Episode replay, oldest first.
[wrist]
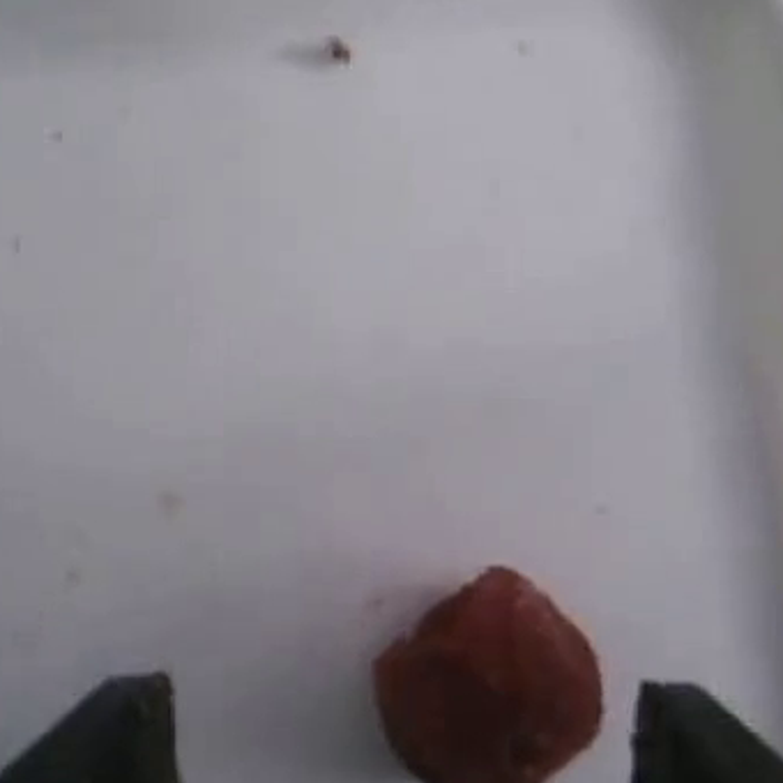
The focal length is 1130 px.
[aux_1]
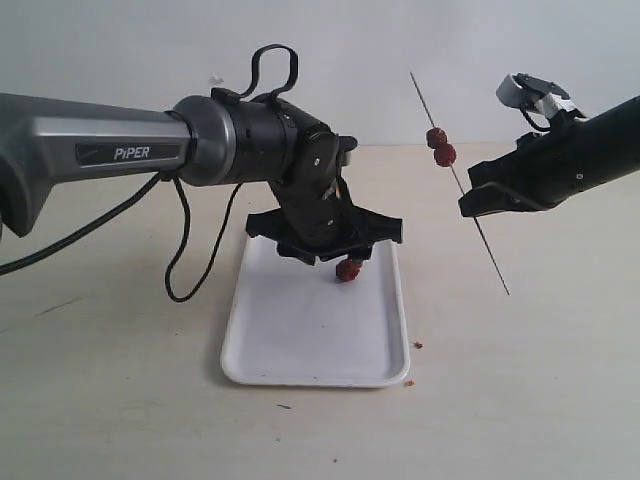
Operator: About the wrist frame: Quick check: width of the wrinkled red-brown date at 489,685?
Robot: about 2.9 cm
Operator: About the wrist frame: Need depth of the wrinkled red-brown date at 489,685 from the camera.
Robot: about 13.7 cm
